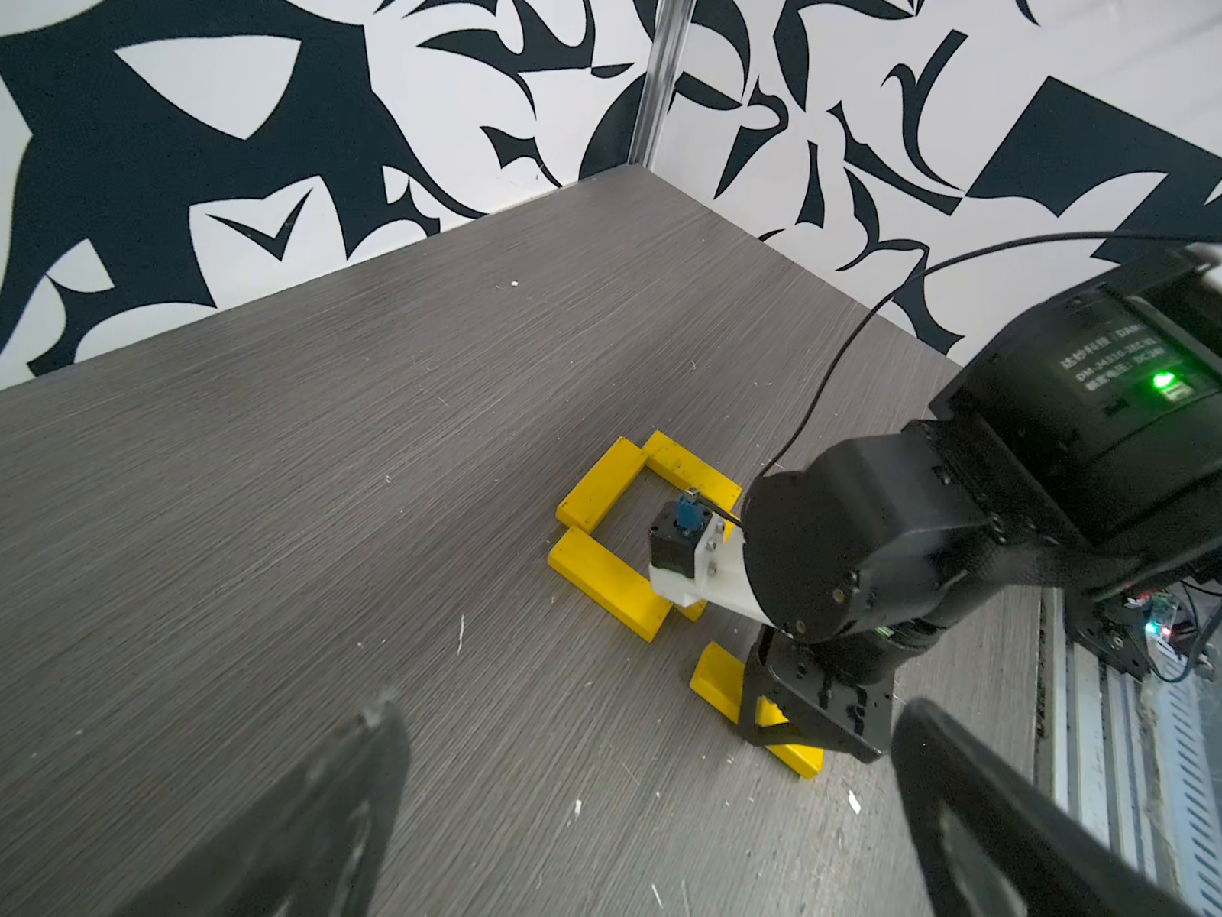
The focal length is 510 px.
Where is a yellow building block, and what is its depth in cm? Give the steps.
Location: (583, 562)
Endpoints: (559, 541), (661, 622)
Apparent span = sqrt((661 - 559)^2 + (622 - 541)^2) = 130 px
True span: about 8.8 cm
Distance = focal length * true span / apparent span = 510 * 8.8 / 130 = 34.5 cm
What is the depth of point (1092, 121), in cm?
57.8
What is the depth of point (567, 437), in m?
0.445
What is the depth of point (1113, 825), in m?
0.360
